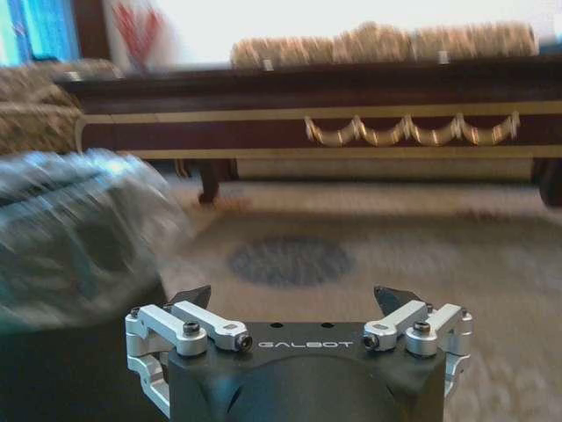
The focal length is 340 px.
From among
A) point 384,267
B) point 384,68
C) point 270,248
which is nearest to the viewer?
point 384,68

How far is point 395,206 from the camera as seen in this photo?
5.041 feet

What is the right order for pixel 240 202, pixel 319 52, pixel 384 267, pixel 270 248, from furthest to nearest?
1. pixel 319 52
2. pixel 240 202
3. pixel 270 248
4. pixel 384 267

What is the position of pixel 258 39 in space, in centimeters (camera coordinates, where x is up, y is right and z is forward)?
(128.7, -13.1, 253.3)

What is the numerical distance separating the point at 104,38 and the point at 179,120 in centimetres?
270.4

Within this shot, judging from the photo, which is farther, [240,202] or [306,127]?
[240,202]

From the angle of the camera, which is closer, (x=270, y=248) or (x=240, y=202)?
(x=270, y=248)

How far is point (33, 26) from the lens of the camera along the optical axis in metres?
2.705

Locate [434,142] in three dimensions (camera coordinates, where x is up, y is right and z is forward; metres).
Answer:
(0.159, 0.357, 0.773)

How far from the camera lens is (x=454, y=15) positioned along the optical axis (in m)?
2.497

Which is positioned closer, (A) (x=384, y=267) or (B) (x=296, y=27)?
(A) (x=384, y=267)

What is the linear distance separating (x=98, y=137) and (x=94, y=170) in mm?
562

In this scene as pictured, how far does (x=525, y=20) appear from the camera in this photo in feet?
7.975

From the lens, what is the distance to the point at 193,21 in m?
2.810

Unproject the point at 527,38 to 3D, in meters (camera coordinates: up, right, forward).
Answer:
(1.134, 1.628, 2.211)

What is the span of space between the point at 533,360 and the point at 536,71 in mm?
554

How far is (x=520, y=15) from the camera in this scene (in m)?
2.429

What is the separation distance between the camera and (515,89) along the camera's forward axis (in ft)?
2.332

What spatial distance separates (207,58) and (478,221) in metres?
2.432

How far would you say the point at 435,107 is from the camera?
747mm

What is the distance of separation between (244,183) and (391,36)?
1.474m

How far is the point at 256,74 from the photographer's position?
762 millimetres

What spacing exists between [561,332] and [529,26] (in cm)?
240.3
